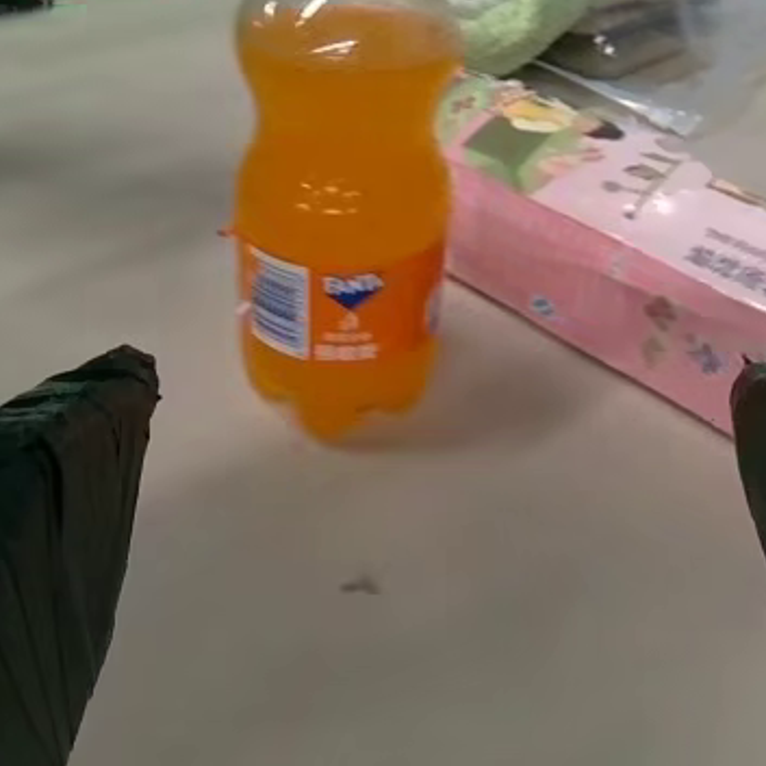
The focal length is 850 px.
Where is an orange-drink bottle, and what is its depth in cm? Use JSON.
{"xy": [348, 35], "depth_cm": 20.7}
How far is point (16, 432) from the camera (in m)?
0.075
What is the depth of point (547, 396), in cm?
27.7
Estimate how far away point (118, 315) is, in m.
0.302
